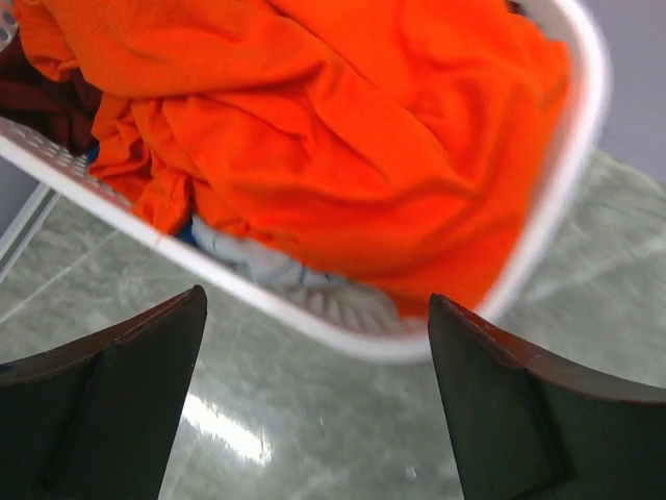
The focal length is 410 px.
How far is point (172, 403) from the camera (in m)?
0.120
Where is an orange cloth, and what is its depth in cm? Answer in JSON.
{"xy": [364, 135], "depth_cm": 17.5}
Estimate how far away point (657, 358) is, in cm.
28.1
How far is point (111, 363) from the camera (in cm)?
8.8
